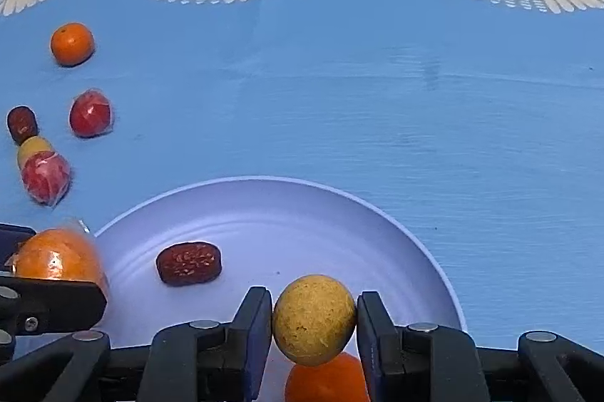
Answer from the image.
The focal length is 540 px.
### If the camera wanted to lean toward the dark red date at 195,261, which way would it lean, left or right?
left

### Would denying that the small orange fruit at 71,45 is to the right of the dark red date at 195,261 be a mistake?
no

### If two balls were rolled at equal speed straight from the camera, one to the tan round fruit at 313,316 and one to the small orange fruit at 71,45, which object would be hit first, the tan round fruit at 313,316 or the small orange fruit at 71,45?
the tan round fruit

### Measuring horizontal pixel position from the image's left edge, is the tan round fruit at 313,316 farther from that edge than the small orange fruit at 71,45?
yes

